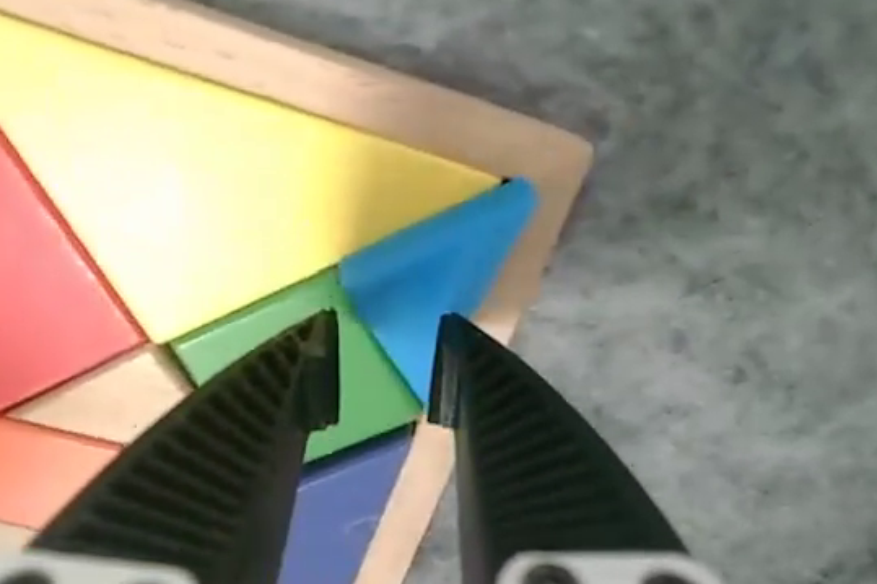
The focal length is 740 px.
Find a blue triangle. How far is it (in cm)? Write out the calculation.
Location: (433, 269)
Edges: (384, 239), (484, 296)
Size in the image = √((484 − 384)² + (296 − 239)²) = 115 px
Physical size ≈ 2.0 cm
Depth = focal length × physical size / size in the image = 740 × 2.0 / 115 = 12.9 cm
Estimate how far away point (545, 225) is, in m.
0.12
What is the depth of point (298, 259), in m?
0.13
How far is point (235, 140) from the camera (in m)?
0.12
